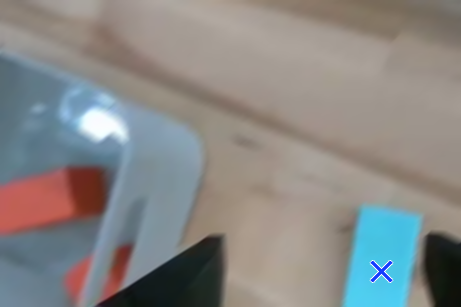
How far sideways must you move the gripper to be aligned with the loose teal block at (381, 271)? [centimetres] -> right: 3.4 cm
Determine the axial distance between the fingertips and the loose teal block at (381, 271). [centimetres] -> 8.2 cm
